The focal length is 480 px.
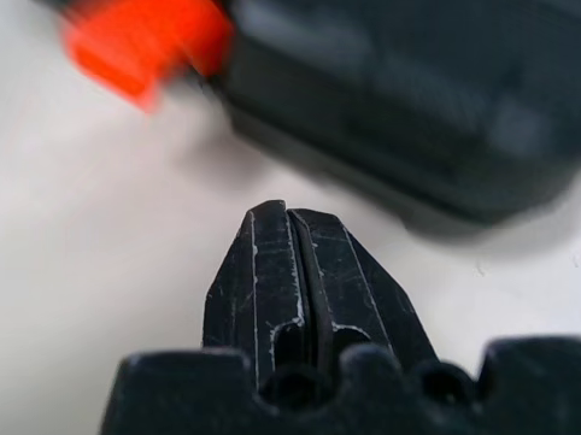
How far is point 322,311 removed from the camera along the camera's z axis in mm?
70

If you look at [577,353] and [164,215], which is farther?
[164,215]

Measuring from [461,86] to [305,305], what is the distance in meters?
0.08

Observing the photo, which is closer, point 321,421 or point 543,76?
point 321,421

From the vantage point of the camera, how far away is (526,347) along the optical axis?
65 millimetres

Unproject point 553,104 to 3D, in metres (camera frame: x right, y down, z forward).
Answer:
(0.067, -0.029, 0.126)

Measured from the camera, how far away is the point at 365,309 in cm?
7.1

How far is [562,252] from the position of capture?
0.17 meters

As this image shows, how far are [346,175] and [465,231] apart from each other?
1.66 inches

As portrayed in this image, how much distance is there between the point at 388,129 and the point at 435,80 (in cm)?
1.7

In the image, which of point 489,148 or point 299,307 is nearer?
point 299,307

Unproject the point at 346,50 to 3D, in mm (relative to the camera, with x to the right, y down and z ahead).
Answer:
(15, -44, 125)

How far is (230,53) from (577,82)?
0.10 metres

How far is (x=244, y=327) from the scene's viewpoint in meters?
0.07

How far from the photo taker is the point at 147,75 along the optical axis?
11.6cm

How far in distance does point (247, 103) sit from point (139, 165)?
45 millimetres

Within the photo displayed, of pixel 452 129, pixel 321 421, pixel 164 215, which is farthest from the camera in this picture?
pixel 164 215

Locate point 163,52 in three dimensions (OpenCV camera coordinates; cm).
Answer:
(-3.3, -4.3, 12.0)

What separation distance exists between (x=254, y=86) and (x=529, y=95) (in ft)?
0.24

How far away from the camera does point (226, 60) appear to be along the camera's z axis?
0.14m

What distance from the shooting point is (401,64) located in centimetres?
12.5

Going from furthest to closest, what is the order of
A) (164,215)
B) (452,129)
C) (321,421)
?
(164,215) > (452,129) > (321,421)

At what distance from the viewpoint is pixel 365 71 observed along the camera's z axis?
4.93 inches
